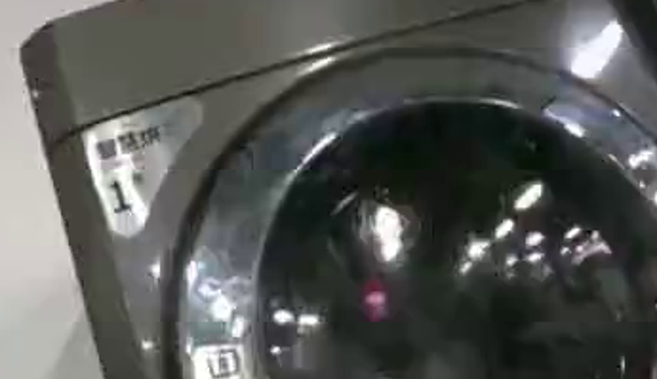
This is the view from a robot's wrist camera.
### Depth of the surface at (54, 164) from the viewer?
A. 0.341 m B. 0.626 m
B.

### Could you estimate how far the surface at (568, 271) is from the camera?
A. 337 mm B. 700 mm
B.

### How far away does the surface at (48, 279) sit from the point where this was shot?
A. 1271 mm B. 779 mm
A.

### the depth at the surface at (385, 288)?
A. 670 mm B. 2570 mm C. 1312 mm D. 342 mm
A.

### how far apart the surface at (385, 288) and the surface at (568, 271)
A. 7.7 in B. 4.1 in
A.

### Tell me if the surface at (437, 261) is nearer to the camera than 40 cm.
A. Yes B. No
B.

